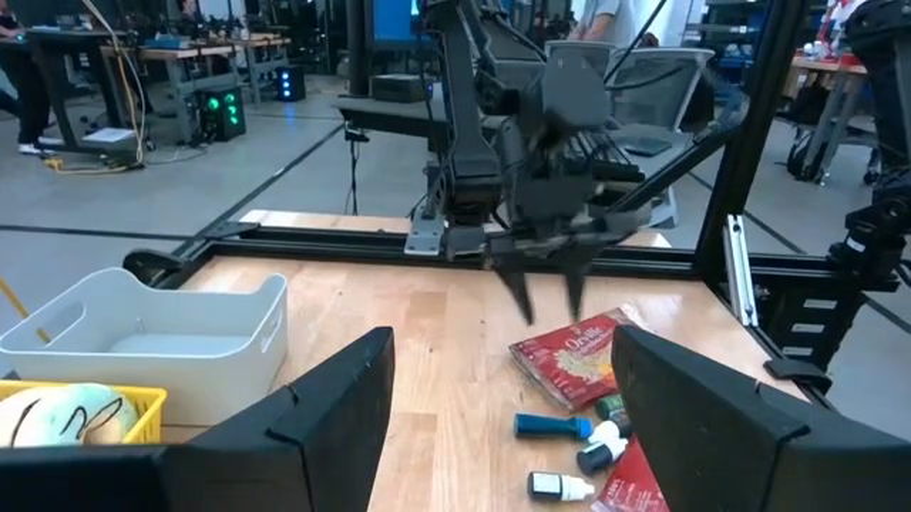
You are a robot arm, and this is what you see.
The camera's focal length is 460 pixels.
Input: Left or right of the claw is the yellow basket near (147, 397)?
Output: left
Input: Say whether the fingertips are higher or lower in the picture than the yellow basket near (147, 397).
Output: higher
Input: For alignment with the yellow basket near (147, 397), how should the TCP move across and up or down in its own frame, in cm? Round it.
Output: 25 centimetres left / 16 centimetres down
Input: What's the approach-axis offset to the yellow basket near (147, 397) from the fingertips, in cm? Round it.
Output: roughly 20 centimetres
